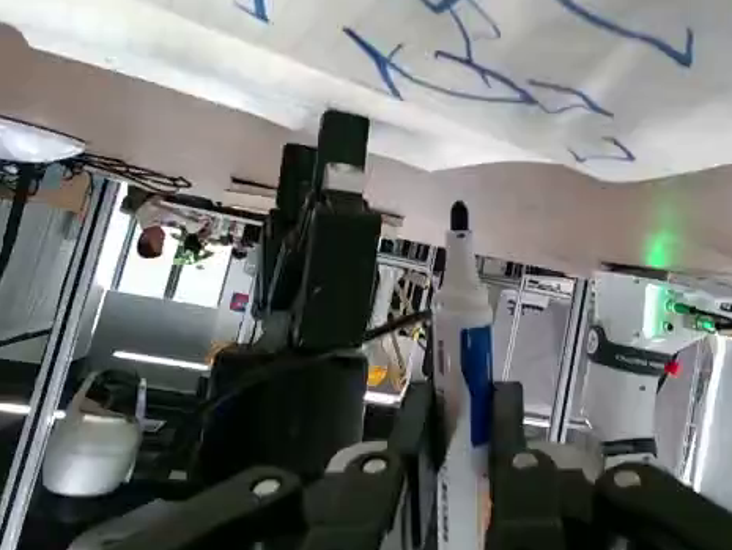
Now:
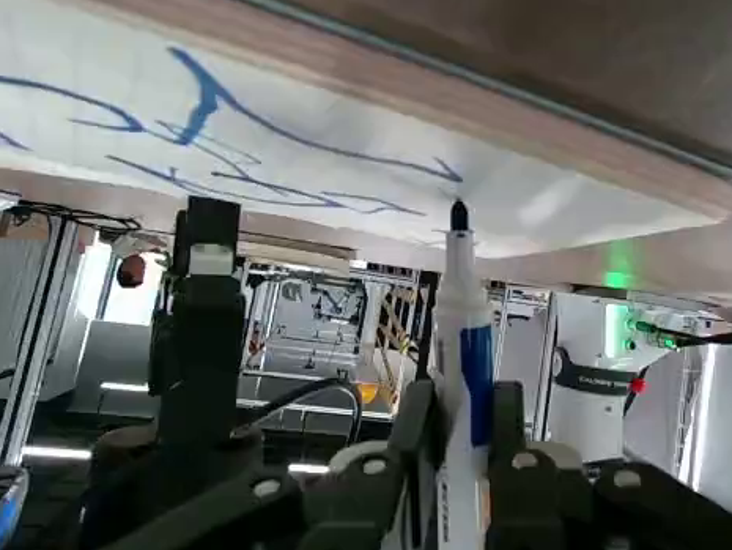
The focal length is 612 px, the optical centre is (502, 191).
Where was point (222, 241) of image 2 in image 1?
[351, 162]
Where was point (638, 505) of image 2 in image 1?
on the gripper
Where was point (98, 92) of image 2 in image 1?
out of view
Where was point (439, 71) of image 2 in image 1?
out of view
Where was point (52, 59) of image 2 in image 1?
out of view
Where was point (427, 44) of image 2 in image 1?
out of view
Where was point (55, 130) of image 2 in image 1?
out of view
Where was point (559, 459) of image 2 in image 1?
on the gripper
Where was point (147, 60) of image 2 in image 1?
out of view
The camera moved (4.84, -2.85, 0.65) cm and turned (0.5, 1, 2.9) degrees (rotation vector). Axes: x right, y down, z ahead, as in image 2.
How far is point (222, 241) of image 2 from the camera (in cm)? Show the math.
In image 1: (351, 162)
Lens distortion: small
Without the rotation = (351, 162) rotated by (-0.5, -1, -2.9) degrees = (339, 175)
Disparity in x = 339 − 222 = 117 px
Pixels from centre = 339 − 502 = -163 px
Depth = (focal length × move right − pixels from centre × move ahead) / disparity = (612 × 4.84 − (-163) × 0.65) / 117 = (2962.08 − (-105.95)) / 117 = 3068.03 / 117 = 26.2 cm
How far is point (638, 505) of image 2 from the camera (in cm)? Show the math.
In image 1: it moves with the camera, so can't triangulate
Depth ≈ 9.4 cm
